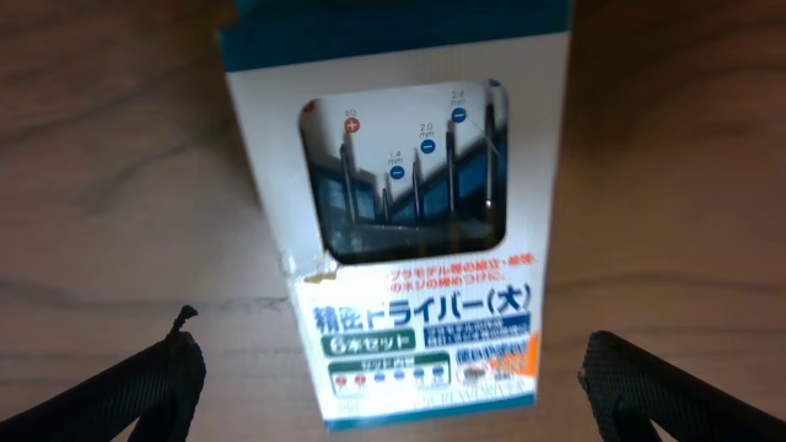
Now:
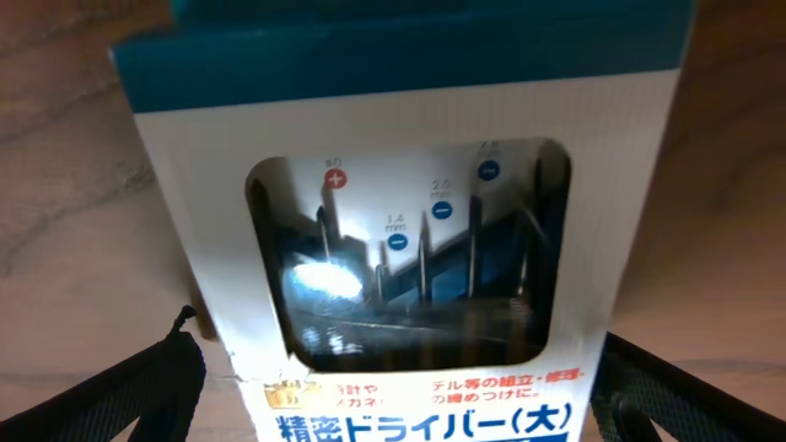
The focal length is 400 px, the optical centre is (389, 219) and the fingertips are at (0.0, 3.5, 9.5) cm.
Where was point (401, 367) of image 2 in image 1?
[403, 256]
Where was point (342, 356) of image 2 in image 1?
[360, 253]
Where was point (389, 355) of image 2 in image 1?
[395, 250]
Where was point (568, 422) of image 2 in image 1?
[529, 303]
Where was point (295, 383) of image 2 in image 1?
[328, 274]
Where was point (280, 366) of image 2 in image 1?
[318, 260]
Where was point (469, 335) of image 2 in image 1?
[452, 236]
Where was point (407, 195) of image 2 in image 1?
[402, 135]
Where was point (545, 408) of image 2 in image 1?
[511, 288]
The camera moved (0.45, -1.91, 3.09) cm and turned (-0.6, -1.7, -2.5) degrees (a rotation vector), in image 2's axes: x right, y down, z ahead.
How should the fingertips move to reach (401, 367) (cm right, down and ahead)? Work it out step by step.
Same point in image 1: (403, 256)
Lens distortion: small
Without the rotation = (403, 256) rotated by (0.6, 1.7, 2.5) degrees = (413, 253)
Shift in y = 253 - 367 = -114 px
Pixels from centre = 253 - 219 = 34 px
Depth = (focal length * move down - pixels from centre * move ahead) / shift = (400 * (-1.91) - 34 * 3.09) / (-114) = (-764 - 105.06) / (-114) = -869.06 / (-114) = 7.6 cm
Right of the camera = (x - centre x) * depth / focal length = (401 - 389) * 7.6 / 400 = 0.2 cm
Down from the camera = (y - centre y) * depth / focal length = (367 - 219) * 7.6 / 400 = 2.8 cm
Offset = (right, down, depth) - fingertips = (0.2, 2.8, 7.6) - (0.0, 3.5, 9.5) = (0.2, -0.7, -1.9) cm
Between the fingers? maybe
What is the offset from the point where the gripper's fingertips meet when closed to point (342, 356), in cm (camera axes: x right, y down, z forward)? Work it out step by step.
Same point in image 1: (360, 253)
Lens distortion: small
Without the rotation = (360, 253) rotated by (0.6, 1.7, 2.5) degrees = (371, 248)
Shift in y = 248 - 356 = -108 px
Pixels from centre = 248 - 219 = 29 px
Depth = (focal length * move down - pixels from centre * move ahead) / shift = (400 * (-1.91) - 29 * 3.09) / (-108) = (-764 - 89.61) / (-108) = -853.61 / (-108) = 7.9 cm
Right of the camera = (x - centre x) * depth / focal length = (342 - 389) * 7.9 / 400 = -0.9 cm
Down from the camera = (y - centre y) * depth / focal length = (356 - 219) * 7.9 / 400 = 2.7 cm
Offset = (right, down, depth) - fingertips = (-0.9, 2.7, 7.9) - (0.0, 3.5, 9.5) = (-0.9, -0.8, -1.6) cm
Between the fingers? maybe
